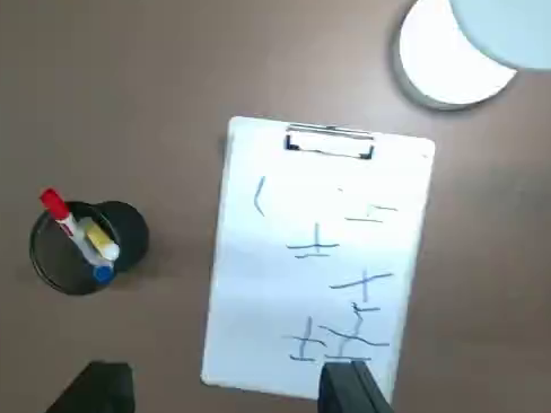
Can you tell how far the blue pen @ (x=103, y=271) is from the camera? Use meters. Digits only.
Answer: 0.372
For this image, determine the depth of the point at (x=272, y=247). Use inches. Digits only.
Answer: 19.1
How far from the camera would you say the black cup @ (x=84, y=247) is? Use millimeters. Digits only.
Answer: 428
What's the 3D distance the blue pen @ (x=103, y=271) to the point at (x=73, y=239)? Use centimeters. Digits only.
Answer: 6.6
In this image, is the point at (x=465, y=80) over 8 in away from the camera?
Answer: Yes.
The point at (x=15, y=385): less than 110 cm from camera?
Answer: Yes.
